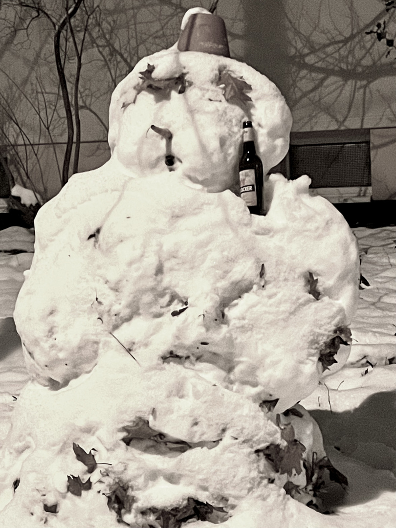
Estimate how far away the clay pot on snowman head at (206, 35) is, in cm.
226.6
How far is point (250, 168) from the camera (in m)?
2.135
